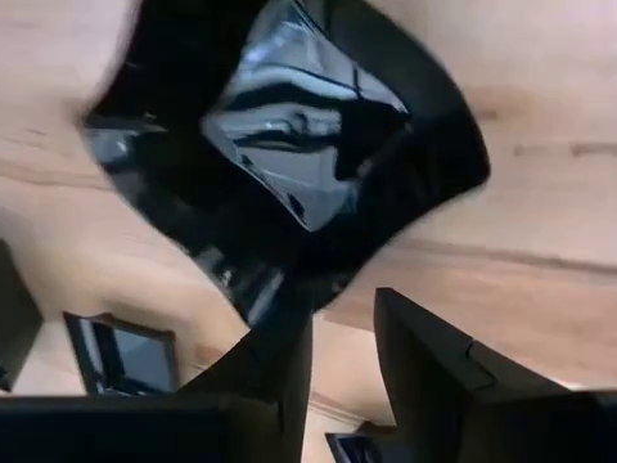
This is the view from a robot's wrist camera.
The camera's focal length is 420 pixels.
**Depth order question: does the spot at pixel column 559, row 172 come after the spot at pixel column 8, row 103 going away from the camera? Write 1 for yes and 0 for no.**
0

**Straight-line distance, the spot at pixel column 187, row 202 to the glossy black wavy-edged dish at column 289, row 142?**
37mm.

**Estimate depth: the glossy black wavy-edged dish at column 289, row 142.**
124mm.

**Give me the range from the camera to the spot at pixel column 187, row 202.**
129mm.

**How much is the distance from the spot at pixel column 499, row 184 to the spot at pixel column 273, row 172?**
67mm.

**Give the depth of the spot at pixel column 273, row 172 relative to the camera.**
129mm.

